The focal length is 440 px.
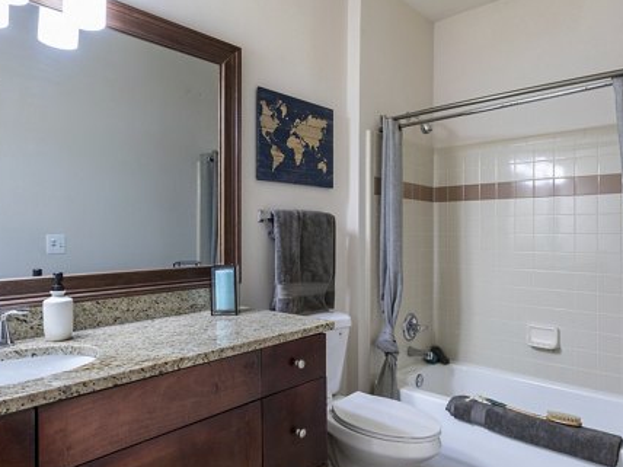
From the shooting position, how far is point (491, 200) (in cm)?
275

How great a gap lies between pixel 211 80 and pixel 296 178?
0.58 metres

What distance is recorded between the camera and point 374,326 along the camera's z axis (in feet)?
8.02

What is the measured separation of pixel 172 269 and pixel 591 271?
215 centimetres

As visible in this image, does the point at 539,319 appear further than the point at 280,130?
Yes

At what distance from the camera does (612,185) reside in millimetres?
2338

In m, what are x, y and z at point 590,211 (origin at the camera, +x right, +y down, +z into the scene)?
(1.48, -0.12, 2.41)

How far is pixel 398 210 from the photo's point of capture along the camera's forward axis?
7.76 feet

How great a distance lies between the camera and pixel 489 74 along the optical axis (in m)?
2.78

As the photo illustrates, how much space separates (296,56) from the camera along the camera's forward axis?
6.96 feet

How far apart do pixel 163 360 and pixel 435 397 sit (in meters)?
1.65

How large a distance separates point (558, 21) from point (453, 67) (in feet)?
2.00

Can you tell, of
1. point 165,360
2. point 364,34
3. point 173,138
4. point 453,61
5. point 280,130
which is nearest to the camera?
point 165,360

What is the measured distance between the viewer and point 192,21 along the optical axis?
67.5 inches

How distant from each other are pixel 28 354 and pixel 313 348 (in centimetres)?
79

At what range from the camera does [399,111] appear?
2.66 metres

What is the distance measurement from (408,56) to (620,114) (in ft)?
4.39

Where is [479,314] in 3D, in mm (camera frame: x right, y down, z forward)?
(1038, 506, 2781)

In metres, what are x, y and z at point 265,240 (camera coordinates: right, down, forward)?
(-0.20, 0.03, 1.96)

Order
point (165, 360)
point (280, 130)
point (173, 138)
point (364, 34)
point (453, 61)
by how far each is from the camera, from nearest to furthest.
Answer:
point (165, 360) → point (173, 138) → point (280, 130) → point (364, 34) → point (453, 61)

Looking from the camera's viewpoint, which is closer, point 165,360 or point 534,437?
point 165,360

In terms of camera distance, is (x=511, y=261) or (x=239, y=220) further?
(x=511, y=261)

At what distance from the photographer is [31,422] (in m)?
0.79
